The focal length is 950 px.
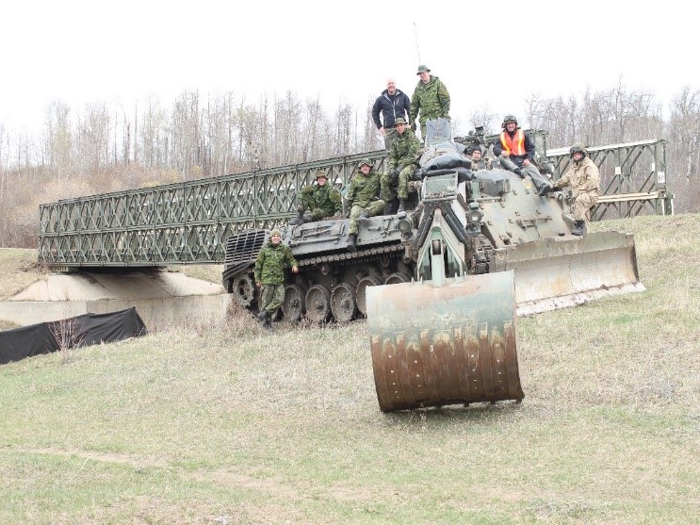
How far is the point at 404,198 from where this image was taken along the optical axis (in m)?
16.2

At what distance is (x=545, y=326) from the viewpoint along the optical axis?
42.5 ft

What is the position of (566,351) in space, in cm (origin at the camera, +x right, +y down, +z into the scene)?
(263, 108, 1157)

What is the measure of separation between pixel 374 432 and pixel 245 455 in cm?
127

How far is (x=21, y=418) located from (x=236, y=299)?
27.1ft

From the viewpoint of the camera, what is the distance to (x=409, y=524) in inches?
240

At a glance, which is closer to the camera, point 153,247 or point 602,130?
point 153,247

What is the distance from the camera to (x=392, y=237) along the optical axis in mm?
16312

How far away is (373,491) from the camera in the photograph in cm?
699

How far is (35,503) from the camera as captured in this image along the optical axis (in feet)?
22.8

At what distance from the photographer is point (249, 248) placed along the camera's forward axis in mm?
19643

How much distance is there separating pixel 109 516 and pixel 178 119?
2358 inches

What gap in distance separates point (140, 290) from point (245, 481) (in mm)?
27247

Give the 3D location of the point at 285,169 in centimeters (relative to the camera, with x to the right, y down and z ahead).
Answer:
(-169, -245, 2505)

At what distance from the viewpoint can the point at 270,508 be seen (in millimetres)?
6618

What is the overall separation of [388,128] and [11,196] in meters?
41.8

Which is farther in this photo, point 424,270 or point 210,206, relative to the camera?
point 210,206

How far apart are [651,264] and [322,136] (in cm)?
4424

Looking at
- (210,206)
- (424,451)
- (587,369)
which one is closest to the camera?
(424,451)

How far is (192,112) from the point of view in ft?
209

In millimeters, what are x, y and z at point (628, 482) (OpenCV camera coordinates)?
(1989, 1565, 6787)

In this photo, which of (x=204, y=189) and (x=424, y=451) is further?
(x=204, y=189)

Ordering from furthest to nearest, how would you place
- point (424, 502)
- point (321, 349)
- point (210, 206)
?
point (210, 206), point (321, 349), point (424, 502)
